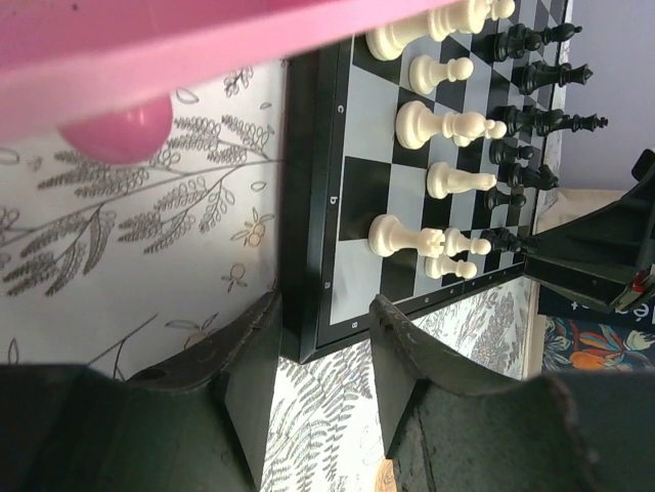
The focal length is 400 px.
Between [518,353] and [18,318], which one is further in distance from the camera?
[518,353]

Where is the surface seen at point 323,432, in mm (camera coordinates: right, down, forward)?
(-2, 88, 192)

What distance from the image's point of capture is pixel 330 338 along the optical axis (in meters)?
0.154

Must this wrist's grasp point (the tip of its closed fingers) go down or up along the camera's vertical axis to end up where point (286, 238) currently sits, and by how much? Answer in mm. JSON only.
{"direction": "up", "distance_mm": 24}

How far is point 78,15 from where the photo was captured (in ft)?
0.296

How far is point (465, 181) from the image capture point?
184 mm

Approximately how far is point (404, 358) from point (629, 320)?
0.419 m

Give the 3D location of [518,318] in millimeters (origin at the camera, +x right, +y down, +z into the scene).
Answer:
(203, 73, 425)

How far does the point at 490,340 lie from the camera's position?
0.365 metres

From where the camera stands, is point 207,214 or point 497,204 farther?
point 497,204

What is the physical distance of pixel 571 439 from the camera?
0.031m

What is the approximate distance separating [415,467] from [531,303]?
1.419 feet

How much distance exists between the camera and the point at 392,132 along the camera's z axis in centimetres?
16.2

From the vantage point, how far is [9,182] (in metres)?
0.087

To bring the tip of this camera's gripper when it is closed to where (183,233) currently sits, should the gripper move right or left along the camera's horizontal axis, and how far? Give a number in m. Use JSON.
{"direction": "left", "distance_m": 0.042}

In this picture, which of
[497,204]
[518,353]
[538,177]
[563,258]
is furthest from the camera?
[518,353]

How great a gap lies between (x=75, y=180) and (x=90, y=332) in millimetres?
40

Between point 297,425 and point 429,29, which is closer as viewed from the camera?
point 429,29

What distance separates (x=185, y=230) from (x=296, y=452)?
11.7 cm

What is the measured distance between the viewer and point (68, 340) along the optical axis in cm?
10.1

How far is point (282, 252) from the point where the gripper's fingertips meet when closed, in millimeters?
24

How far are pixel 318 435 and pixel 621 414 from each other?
177mm

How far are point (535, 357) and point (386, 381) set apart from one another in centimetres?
44.2

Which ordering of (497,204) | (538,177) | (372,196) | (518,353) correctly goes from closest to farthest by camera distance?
1. (372,196)
2. (497,204)
3. (538,177)
4. (518,353)

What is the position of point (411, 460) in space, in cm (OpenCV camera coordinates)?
(1.6, 3.9, 7.4)

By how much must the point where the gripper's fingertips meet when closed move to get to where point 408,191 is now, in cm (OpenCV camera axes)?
(3.8, -4.6, 3.1)

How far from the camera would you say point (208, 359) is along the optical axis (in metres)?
0.083
